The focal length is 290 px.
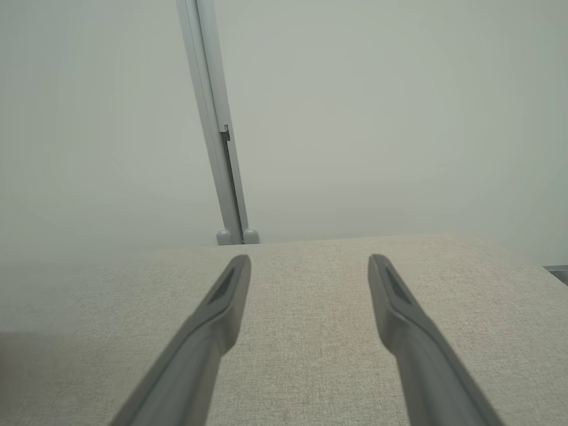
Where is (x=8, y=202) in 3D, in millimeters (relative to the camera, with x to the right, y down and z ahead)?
(-736, -27, 806)

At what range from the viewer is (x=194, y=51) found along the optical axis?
2.104ft

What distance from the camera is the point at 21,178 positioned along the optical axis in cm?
77.6

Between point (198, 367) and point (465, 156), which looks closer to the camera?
point (198, 367)

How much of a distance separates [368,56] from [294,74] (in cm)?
15.9

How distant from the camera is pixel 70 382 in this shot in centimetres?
24.2

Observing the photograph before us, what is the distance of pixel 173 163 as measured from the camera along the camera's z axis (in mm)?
742

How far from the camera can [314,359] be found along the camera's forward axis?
0.795 ft

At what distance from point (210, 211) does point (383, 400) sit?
66.2 centimetres

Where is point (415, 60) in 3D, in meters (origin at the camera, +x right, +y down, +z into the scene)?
(0.274, -0.320, 0.618)

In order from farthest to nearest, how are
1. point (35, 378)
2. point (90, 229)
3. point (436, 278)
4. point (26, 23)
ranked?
point (90, 229) > point (26, 23) > point (436, 278) > point (35, 378)

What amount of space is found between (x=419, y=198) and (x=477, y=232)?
206 mm

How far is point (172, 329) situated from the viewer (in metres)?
0.289

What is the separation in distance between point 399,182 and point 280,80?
14.48 inches

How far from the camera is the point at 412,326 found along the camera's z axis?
0.241ft

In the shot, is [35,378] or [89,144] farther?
[89,144]

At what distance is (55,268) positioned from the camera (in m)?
0.445
